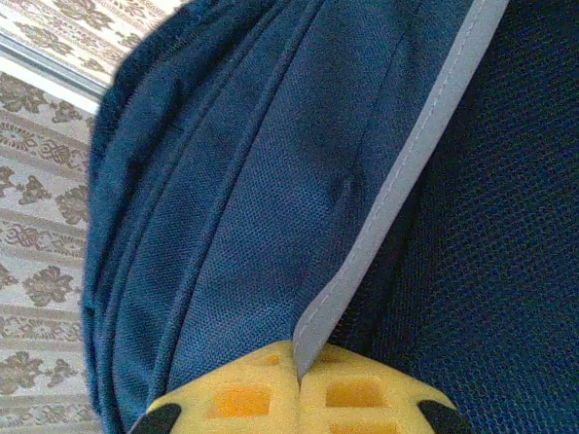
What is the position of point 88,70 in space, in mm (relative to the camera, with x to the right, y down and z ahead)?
(-308, -224, 576)

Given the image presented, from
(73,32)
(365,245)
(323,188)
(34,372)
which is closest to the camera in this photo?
(365,245)

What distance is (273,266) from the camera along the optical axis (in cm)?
10.2

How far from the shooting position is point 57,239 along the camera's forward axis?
0.63 meters

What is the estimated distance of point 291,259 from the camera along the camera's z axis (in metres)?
0.10

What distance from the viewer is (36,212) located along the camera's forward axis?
60.3 cm

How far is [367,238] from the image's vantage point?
0.253 feet

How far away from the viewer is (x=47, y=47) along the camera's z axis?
1.748 ft

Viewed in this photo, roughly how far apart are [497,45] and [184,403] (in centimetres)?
10.4

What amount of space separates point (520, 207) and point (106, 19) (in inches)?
18.57

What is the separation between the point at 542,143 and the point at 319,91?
59 mm

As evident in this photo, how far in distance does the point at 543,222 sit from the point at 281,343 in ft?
0.23

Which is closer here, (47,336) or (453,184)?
(453,184)

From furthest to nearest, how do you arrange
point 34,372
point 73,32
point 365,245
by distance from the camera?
1. point 34,372
2. point 73,32
3. point 365,245

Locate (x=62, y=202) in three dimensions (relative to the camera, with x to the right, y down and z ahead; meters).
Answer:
(-0.376, -0.023, 0.628)

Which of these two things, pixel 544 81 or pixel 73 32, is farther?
pixel 73 32

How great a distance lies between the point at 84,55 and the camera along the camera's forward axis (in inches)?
20.80

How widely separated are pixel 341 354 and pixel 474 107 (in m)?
0.07

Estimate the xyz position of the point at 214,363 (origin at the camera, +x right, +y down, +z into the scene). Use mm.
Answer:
(-20, 39, 102)

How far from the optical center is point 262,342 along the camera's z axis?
9.7 centimetres

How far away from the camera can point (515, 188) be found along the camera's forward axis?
0.301 feet

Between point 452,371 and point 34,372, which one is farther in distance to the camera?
point 34,372

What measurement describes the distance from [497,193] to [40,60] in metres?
0.67
